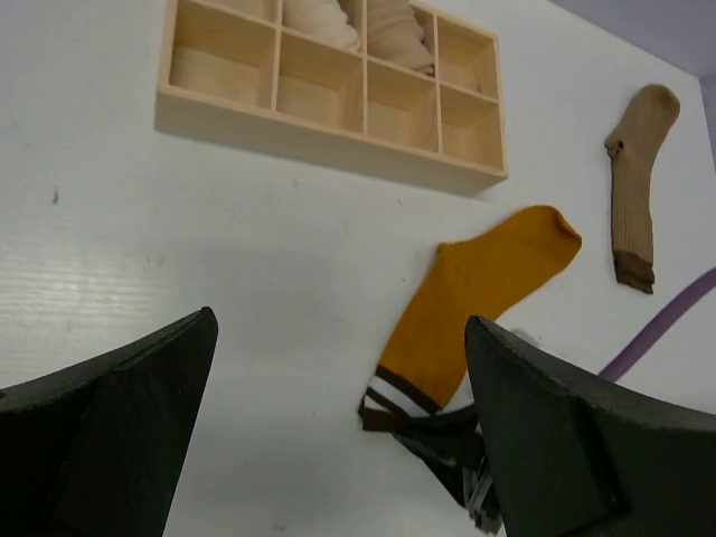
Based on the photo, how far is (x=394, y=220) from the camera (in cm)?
41.2

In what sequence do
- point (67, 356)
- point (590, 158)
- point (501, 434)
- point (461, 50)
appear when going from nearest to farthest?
1. point (501, 434)
2. point (67, 356)
3. point (461, 50)
4. point (590, 158)

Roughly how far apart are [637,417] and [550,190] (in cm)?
50.3

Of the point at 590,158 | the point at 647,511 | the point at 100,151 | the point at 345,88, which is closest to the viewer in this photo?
the point at 647,511

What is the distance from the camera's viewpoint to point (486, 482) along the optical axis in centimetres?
25.3

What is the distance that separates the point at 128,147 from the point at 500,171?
12.48 inches

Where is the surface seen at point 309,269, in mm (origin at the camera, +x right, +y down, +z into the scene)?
(-39, -2, 366)

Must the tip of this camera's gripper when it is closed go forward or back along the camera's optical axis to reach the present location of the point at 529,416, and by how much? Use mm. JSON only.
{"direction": "back", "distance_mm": 55}

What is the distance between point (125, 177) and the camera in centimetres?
31.7

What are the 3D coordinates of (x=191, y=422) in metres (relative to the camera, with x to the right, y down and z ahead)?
(-0.049, 0.045, 0.130)

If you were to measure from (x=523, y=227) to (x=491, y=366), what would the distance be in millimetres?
388

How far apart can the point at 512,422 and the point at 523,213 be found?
41.2 cm

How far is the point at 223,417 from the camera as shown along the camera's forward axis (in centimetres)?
31.6

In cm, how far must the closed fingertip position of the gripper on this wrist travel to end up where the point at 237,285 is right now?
20.7

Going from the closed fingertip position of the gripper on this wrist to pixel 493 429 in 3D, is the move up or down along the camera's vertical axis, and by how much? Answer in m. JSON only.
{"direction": "down", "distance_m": 0.025}

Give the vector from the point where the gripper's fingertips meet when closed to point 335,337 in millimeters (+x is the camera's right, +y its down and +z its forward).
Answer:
(-12, 37, 216)

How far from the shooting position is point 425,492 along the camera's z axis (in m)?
0.38

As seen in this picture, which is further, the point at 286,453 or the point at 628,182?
the point at 628,182

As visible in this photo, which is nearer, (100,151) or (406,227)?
(100,151)

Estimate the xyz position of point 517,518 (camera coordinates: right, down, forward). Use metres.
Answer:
(0.038, 0.058, 0.101)

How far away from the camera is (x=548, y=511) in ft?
0.28

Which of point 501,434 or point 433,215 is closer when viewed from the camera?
point 501,434

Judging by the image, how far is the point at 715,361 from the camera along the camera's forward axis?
1.975 ft

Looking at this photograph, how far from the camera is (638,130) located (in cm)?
60.4

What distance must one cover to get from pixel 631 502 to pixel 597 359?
1.647 feet

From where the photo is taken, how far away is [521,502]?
0.10m

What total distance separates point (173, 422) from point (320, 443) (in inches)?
9.72
